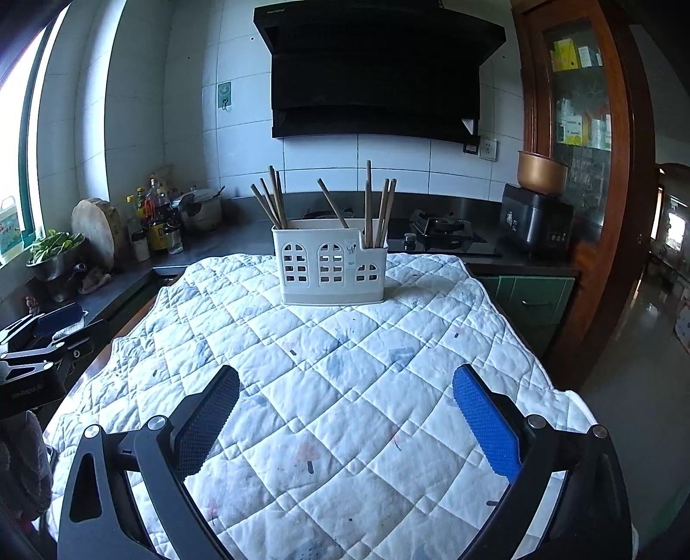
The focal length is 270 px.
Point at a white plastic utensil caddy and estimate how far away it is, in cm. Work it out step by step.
Position in the image: (329, 267)
Edge pixels: (277, 262), (386, 261)
Span in pixels = √((386 - 277)² + (262 - 261)²) = 109 px
Real span ≈ 18.7 cm
Depth = focal length × real span / span in pixels = 270 × 18.7 / 109 = 46.3 cm
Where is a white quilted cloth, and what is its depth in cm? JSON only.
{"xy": [345, 388], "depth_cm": 31.5}
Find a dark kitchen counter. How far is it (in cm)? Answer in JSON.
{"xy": [224, 241], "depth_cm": 90.8}
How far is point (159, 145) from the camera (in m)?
0.937
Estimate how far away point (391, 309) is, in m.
0.467
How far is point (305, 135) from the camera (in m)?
1.012
